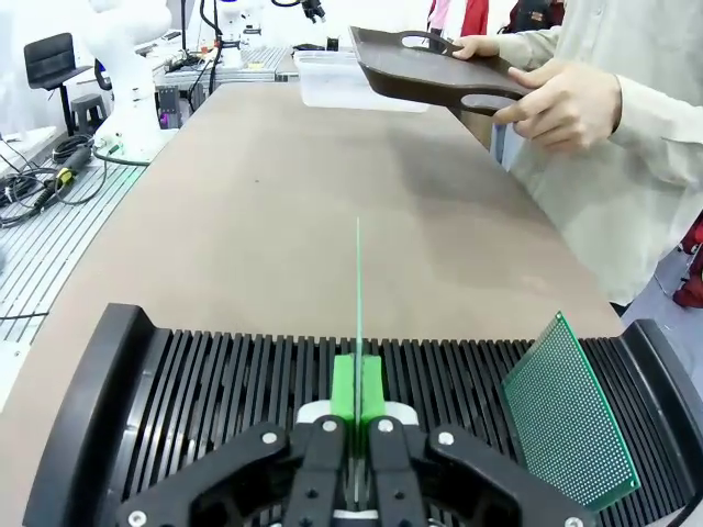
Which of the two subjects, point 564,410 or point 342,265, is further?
point 342,265

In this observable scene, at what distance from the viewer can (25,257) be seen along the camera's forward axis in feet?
1.804

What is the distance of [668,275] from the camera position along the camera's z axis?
2132mm

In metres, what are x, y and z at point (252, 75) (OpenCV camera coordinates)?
(-0.487, -0.975, 1.703)

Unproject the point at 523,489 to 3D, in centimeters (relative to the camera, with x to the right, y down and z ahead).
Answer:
(4.1, 5.1, 7.8)

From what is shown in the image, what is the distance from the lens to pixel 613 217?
0.467 m

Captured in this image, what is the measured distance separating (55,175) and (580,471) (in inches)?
41.16

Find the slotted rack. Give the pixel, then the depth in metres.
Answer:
(199, 379), 0.253 metres

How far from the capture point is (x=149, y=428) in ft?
0.702

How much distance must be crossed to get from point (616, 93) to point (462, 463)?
400 mm

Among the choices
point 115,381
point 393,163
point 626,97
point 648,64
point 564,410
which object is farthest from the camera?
point 393,163

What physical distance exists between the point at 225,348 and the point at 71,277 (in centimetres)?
22.1

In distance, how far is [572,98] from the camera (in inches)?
11.96

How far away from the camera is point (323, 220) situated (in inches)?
17.77

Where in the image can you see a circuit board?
[359, 287]

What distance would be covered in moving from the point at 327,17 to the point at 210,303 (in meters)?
3.016

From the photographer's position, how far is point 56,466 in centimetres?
15.6

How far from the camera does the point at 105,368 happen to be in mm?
216
